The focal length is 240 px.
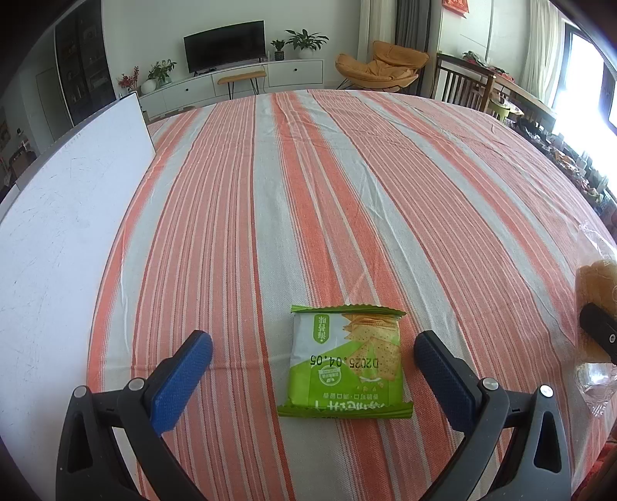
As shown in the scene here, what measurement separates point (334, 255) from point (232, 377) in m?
0.090

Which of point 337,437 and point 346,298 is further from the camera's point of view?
point 346,298

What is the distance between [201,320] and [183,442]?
0.068m

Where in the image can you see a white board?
[69, 216]

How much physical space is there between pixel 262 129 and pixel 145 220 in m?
0.183

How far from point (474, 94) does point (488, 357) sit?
7.055 ft

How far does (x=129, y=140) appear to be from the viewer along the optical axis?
174 millimetres

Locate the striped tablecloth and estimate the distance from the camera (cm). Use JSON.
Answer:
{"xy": [309, 193], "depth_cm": 17.9}

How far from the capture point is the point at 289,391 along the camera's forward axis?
90 mm

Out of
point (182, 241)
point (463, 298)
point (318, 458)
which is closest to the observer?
point (318, 458)

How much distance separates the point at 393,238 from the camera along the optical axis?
152mm

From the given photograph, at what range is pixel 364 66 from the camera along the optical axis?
1.499 metres

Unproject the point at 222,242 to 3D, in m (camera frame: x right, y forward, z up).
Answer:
(-0.059, 0.150, 0.015)

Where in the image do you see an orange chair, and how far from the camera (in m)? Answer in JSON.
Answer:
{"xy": [380, 68], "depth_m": 1.469}

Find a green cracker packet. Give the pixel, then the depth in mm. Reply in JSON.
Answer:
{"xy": [347, 362], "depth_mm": 95}

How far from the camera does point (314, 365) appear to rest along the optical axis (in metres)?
0.095

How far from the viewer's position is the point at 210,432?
0.273 ft

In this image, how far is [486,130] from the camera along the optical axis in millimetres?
341

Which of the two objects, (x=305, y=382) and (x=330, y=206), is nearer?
(x=305, y=382)

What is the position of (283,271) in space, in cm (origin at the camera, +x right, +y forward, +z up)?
(-1.6, 13.6, -0.4)

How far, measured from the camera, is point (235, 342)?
111 millimetres
